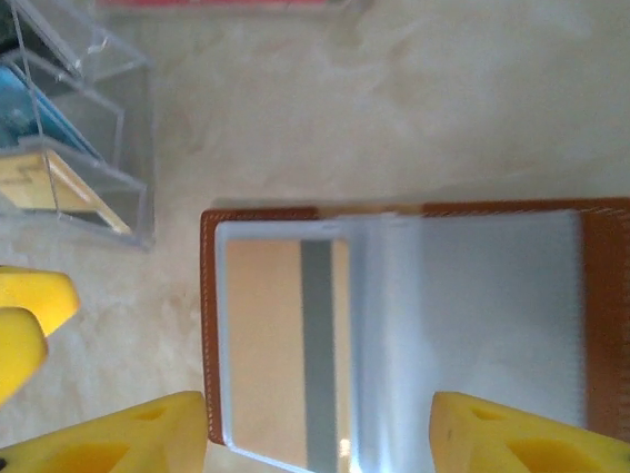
point <123, 368> depth: 0.245 m
range to the striped tan card at <283, 344>: 0.164 m
sensor-to-point <309, 58> distance: 0.166 m
point <486, 297> z distance from camera: 0.123 m
depth of point <46, 194>: 0.216 m
point <469, 283> observed depth: 0.126 m
